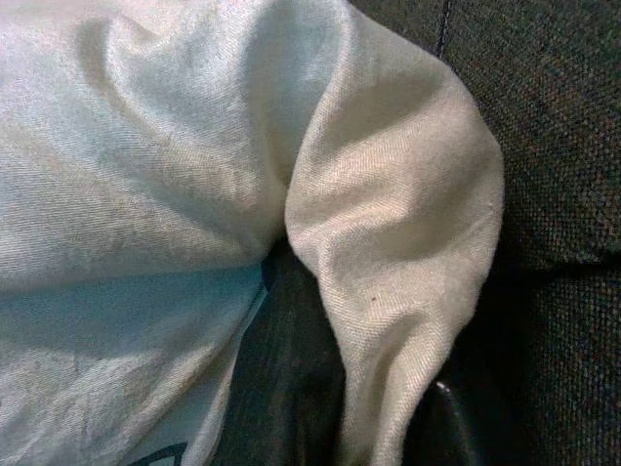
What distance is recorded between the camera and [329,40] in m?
0.065

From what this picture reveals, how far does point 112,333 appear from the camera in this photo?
79 mm

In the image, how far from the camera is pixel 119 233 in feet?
0.216

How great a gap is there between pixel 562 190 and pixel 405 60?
3.9cm

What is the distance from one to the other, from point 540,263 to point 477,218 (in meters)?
0.021

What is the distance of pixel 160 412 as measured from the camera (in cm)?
8.1

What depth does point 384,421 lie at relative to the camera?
0.058 m

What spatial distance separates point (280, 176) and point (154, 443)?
0.202 feet

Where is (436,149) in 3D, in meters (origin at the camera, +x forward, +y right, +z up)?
(0.065, 0.021, 0.014)

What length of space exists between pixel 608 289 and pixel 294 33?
0.071 m

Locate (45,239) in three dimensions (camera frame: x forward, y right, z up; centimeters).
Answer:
(6.5, -4.3, -0.1)

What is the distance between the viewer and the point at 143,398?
8.1 cm

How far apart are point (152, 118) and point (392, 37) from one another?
0.042 meters

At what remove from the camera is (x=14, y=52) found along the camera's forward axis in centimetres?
7.1

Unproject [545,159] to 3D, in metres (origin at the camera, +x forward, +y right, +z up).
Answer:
(0.078, 0.046, 0.014)

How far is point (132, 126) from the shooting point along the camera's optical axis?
66 mm

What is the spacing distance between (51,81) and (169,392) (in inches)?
2.42

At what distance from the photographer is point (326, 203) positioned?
0.212ft
